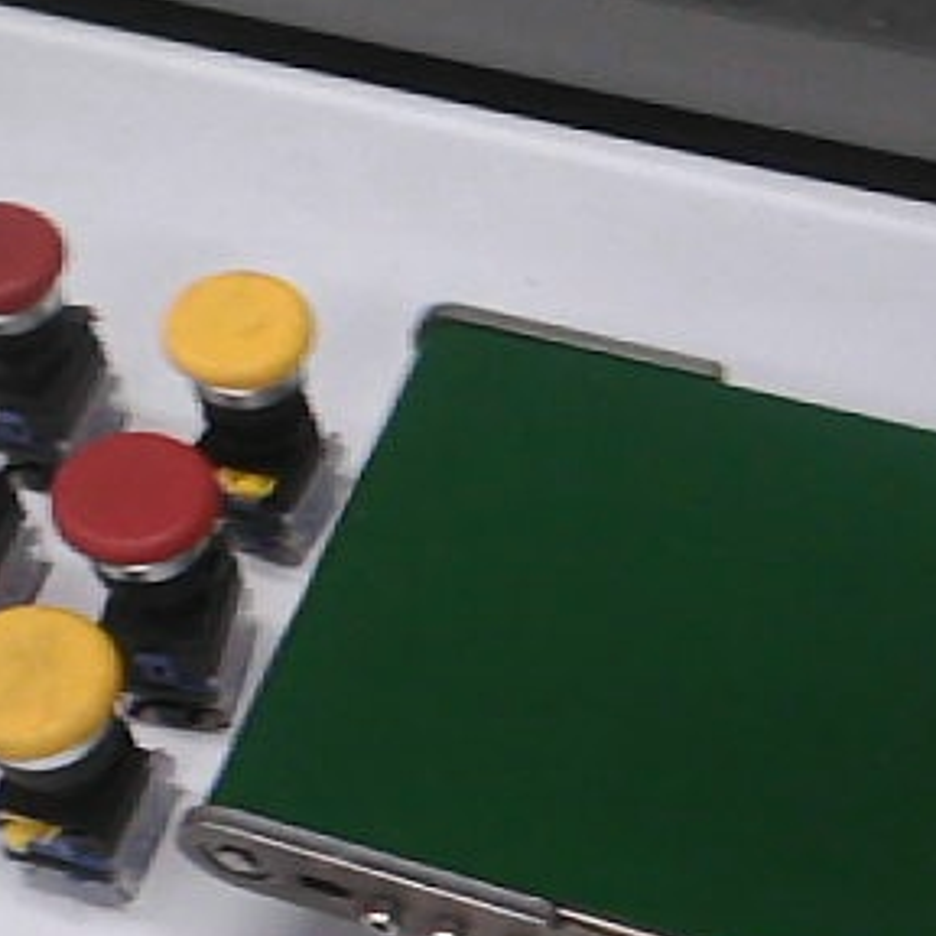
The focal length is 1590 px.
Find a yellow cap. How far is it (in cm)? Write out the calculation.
Position in the image: (30, 680)
Endpoints: (6, 759), (51, 609)
Size in pixels = sqrt((51 - 6)^2 + (759 - 609)^2) = 157 px
True size: about 3.5 cm
Distance = focal length * true size / size in pixels = 1590 * 3.5 / 157 = 35.4 cm
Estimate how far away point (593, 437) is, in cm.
38.3
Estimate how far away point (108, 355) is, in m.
0.487
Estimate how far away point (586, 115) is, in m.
0.553
